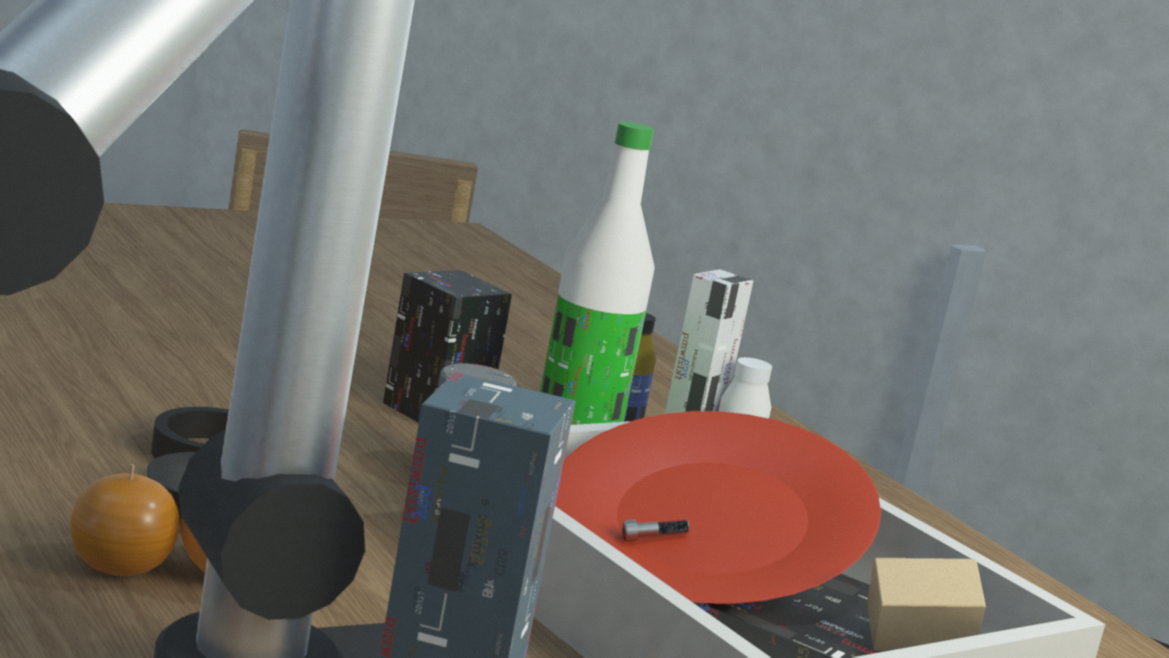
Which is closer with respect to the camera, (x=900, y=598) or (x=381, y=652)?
(x=381, y=652)

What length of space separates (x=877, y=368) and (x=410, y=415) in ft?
8.968

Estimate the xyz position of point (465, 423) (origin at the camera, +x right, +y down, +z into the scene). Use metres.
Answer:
(-0.064, 0.051, 0.961)

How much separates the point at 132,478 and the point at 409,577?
0.280m

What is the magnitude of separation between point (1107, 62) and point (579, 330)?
263.8 centimetres

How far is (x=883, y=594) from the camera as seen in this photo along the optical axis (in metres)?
1.179

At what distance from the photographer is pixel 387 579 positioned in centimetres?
126.1

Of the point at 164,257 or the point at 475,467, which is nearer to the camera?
the point at 475,467

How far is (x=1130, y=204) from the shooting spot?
382.2 centimetres

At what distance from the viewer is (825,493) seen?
1.334m

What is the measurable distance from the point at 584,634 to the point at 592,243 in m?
0.393

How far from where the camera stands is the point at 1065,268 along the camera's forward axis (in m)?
3.918

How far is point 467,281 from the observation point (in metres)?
1.596

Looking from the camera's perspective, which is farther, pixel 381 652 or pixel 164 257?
pixel 164 257

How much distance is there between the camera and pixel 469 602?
98.5 centimetres

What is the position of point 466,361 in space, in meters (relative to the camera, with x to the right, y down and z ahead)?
(-0.104, 0.028, 1.572)

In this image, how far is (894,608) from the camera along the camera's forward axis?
1175 millimetres
